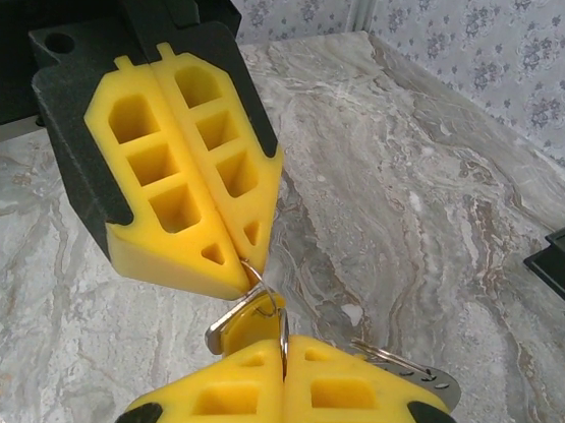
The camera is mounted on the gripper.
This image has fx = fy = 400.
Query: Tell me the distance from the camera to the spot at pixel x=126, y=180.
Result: 91mm
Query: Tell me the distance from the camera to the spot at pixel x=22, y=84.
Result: 105mm
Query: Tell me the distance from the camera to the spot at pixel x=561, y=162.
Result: 592mm
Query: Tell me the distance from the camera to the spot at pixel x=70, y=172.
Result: 93mm
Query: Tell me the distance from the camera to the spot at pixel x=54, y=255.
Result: 362mm
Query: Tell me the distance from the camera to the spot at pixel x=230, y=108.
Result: 106mm
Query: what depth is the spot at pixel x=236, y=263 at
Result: 102mm
